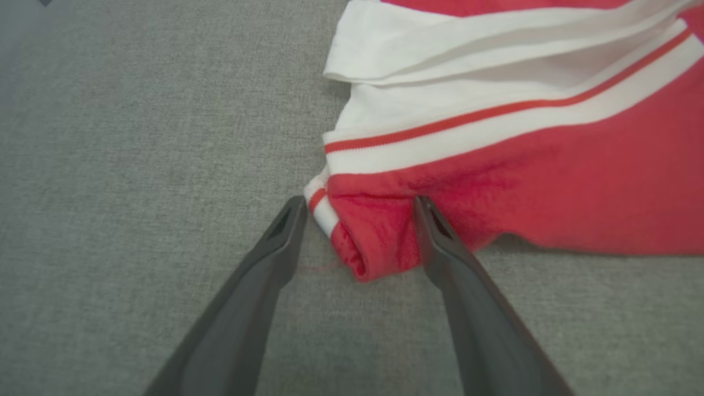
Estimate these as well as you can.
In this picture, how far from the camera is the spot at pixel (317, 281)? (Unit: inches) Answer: 3.8 in
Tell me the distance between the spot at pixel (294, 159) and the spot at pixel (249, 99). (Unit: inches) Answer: 1.6 in
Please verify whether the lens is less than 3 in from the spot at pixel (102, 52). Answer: no
